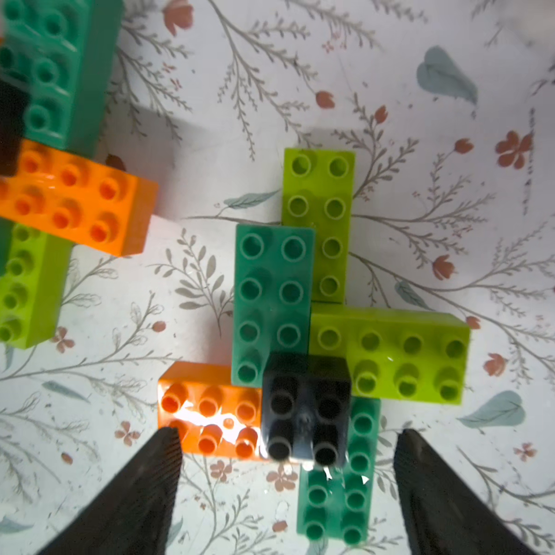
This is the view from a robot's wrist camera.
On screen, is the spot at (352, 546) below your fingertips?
Yes.
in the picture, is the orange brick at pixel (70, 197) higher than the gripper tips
Yes.
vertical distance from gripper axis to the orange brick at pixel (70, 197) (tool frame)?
Offset is 5.7 cm up.
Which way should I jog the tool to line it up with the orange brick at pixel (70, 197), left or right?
left
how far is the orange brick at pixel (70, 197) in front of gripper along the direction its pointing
I'd say 6.3 cm.
